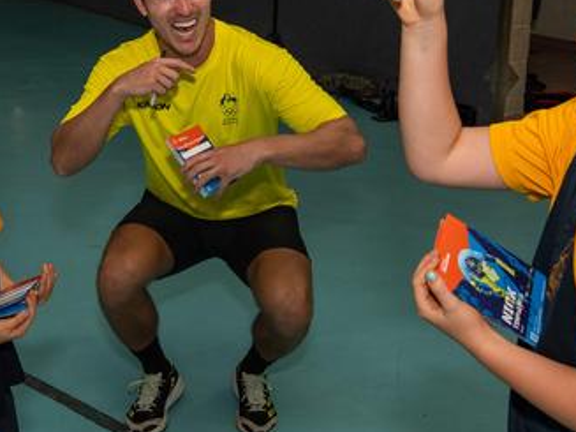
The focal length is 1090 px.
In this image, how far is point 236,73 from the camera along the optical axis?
3.35 metres

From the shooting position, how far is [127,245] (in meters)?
3.30

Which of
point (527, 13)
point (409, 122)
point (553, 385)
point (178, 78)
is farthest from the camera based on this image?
point (527, 13)

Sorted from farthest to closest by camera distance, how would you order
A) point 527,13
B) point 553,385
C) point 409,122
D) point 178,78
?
point 527,13 → point 178,78 → point 409,122 → point 553,385

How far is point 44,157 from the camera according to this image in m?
6.11

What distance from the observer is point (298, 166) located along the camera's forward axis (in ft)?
10.4

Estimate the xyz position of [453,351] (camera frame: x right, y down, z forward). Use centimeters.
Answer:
(57, 47, 385)

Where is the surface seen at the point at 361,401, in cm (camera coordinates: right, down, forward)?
(23, 59, 350)

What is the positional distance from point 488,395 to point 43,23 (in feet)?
28.2

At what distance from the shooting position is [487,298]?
1654 millimetres

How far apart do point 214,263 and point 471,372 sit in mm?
1327

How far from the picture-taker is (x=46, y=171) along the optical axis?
229 inches

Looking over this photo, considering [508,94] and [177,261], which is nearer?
[177,261]

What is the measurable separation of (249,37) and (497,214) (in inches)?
91.5

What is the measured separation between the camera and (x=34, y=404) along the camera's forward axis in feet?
11.0

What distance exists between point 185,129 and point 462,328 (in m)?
1.75

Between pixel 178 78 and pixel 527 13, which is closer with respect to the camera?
pixel 178 78

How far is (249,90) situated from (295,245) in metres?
0.50

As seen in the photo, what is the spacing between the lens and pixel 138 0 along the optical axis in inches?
132

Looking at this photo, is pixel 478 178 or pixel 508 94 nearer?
pixel 478 178

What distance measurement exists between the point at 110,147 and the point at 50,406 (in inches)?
127

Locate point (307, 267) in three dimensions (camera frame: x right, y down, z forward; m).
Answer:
(0.06, 0.15, 3.31)

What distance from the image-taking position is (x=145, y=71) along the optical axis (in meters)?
3.02
